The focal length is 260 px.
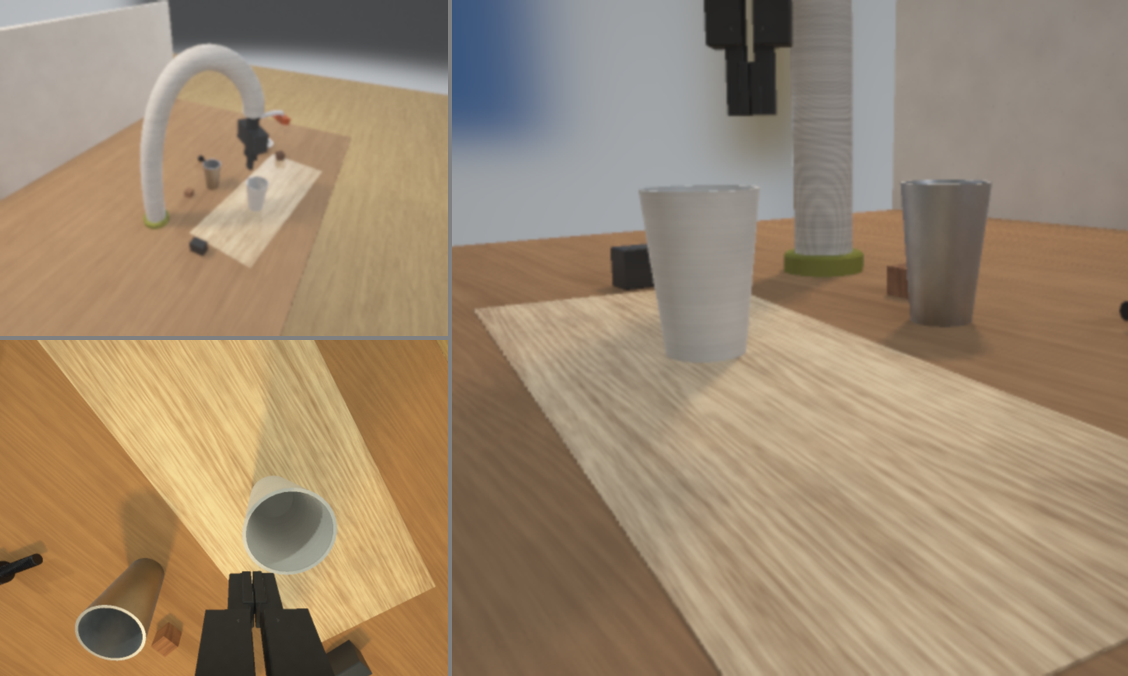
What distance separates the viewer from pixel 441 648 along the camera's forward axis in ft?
1.258

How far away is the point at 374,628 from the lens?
1.238ft

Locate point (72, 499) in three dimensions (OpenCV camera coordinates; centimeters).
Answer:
(-18.9, -1.1, 33.6)

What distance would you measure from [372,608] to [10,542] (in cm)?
51.3

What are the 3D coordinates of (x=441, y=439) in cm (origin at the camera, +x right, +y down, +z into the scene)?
(25.3, -8.0, 29.0)

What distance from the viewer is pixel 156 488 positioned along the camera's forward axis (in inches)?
12.79

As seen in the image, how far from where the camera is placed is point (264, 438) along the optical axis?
0.300 metres

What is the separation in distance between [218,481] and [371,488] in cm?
19.0

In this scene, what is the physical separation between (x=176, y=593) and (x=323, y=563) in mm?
210

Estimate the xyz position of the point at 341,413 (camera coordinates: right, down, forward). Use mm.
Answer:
(132, -106, 287)

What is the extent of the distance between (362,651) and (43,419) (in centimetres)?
54.0

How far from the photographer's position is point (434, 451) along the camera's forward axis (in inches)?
11.60

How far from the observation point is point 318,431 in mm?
294

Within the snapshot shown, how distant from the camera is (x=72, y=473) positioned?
1.070ft

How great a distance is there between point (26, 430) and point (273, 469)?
0.291 m

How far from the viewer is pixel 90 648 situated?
0.885 ft

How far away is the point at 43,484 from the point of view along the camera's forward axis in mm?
332
